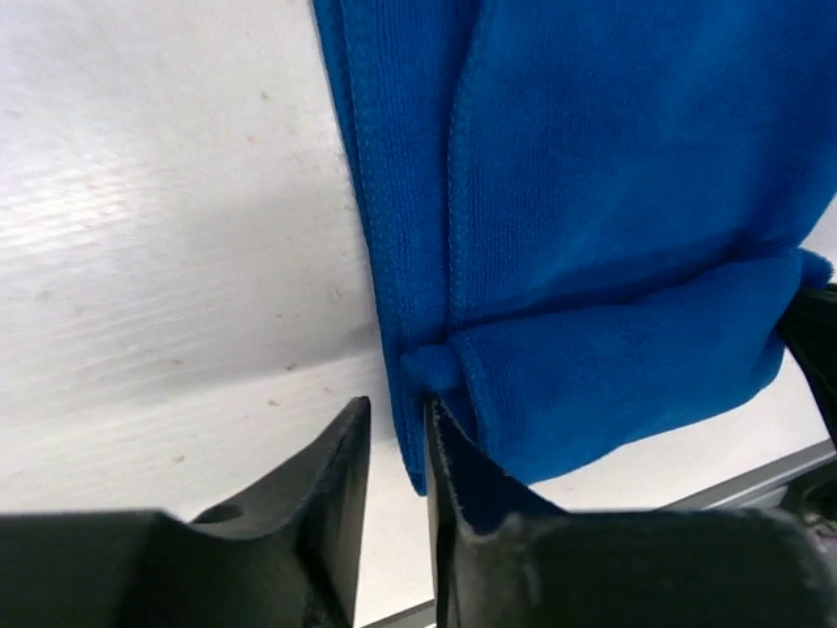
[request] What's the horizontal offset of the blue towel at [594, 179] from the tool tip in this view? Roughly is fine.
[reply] right by 2 in
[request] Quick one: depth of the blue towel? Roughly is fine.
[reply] 6 in
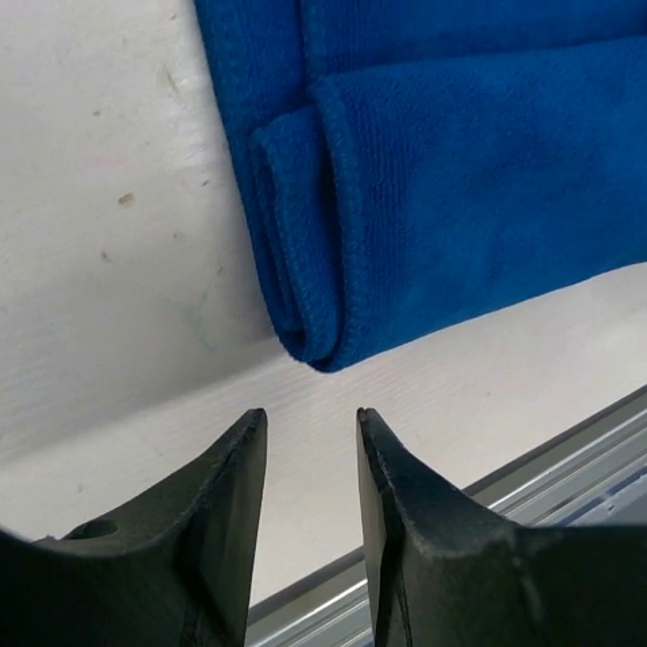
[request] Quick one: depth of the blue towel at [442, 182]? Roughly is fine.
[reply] 5 in
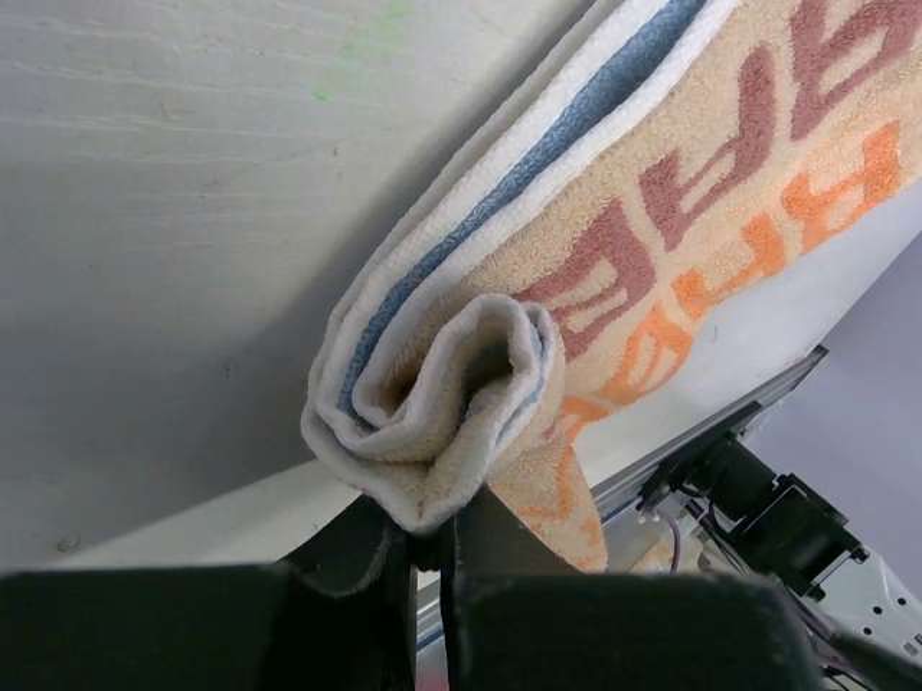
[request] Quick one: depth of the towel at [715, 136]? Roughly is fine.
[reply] 5 in
